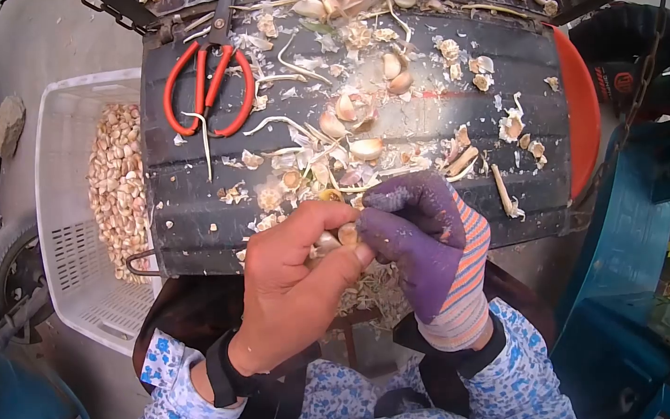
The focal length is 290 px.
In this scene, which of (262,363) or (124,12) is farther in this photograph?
(124,12)

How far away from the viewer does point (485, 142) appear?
0.282m

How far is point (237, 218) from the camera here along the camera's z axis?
0.929 ft

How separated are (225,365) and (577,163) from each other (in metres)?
0.950

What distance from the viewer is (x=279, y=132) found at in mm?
268

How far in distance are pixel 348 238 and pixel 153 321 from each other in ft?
0.867

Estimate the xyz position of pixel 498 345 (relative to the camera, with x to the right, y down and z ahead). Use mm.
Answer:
(133, 113, 189)

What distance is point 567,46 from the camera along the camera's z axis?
1.699 ft

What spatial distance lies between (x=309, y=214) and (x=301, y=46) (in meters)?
0.184

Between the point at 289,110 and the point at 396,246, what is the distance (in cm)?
17.0

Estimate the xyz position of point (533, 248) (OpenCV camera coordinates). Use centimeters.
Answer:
(63.7, 13.8, 76.2)

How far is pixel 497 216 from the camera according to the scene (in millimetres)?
295

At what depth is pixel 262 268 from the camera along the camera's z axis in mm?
160

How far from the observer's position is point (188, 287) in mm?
376

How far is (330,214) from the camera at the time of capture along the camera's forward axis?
17.9cm

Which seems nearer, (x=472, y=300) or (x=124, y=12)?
(x=472, y=300)

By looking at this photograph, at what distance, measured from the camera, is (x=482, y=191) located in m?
0.288

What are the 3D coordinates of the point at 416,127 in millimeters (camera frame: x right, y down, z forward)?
(81, -81, 272)

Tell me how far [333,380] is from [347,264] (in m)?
0.317

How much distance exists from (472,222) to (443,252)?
26mm
